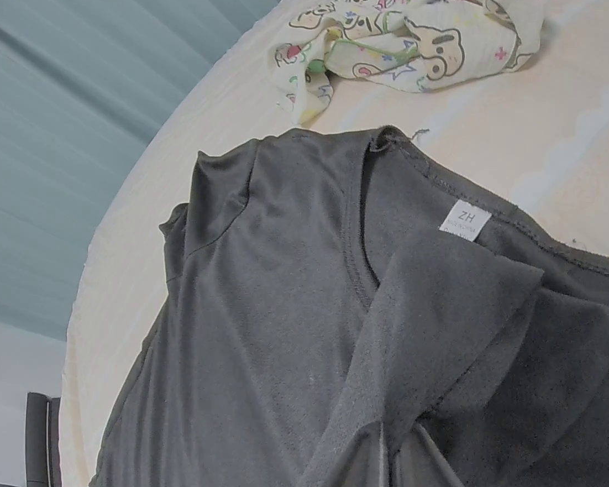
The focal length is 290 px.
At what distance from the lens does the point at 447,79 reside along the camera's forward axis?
0.158 meters

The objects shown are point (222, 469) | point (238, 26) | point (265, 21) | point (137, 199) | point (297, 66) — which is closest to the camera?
point (222, 469)

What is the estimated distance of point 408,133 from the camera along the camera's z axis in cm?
17.4

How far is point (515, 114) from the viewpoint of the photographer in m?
0.129

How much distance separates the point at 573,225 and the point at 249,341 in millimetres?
195

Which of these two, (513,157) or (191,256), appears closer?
(513,157)

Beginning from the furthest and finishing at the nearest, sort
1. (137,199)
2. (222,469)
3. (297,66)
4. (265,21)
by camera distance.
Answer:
(265,21), (137,199), (297,66), (222,469)

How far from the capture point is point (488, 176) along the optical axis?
126 millimetres

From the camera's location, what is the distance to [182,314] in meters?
0.252

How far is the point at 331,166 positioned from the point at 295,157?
51 mm

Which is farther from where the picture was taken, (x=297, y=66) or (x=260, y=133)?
(x=260, y=133)

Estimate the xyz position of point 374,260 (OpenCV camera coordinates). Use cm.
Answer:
(3.7, 0.8, 14.7)

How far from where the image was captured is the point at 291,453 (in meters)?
0.131

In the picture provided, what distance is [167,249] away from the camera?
306 mm

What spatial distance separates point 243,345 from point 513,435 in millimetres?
164

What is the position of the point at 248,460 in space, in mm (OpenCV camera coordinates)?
(-41, 127, 147)

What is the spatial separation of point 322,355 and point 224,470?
0.364ft

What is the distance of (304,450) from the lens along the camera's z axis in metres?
0.127

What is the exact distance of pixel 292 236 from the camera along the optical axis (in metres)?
0.202

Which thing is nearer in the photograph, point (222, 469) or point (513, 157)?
point (513, 157)

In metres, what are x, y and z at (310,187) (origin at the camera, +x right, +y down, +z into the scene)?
(0.004, -0.041, 0.209)

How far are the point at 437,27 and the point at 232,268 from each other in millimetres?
227

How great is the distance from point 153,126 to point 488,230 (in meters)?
1.655
